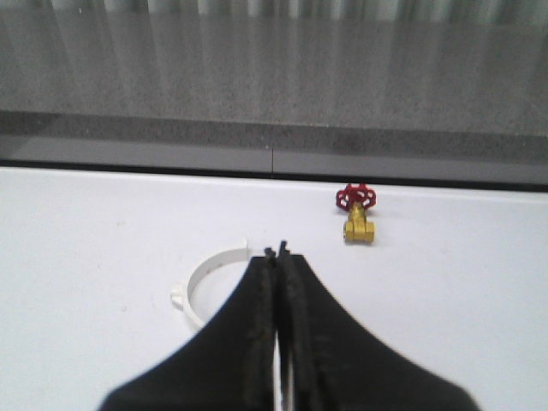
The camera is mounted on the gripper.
Given point (200, 213) and point (136, 264), return the one closer to the camera.

point (136, 264)

How far is point (27, 241) from point (457, 241), in millimetres?

520

By how much does the camera's distance to point (278, 204) exceed its distance to point (300, 380), in millimetres?

504

How far back from the lens is point (27, 241), in millimetres?

510

